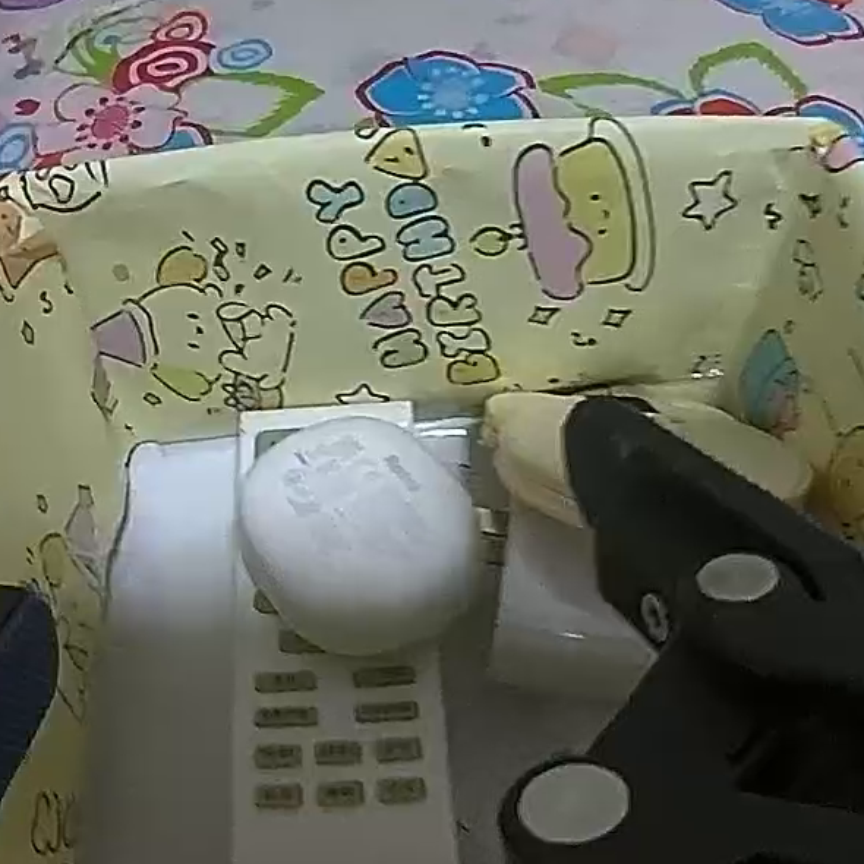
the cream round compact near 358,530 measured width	0.04 m
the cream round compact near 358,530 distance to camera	0.17 m
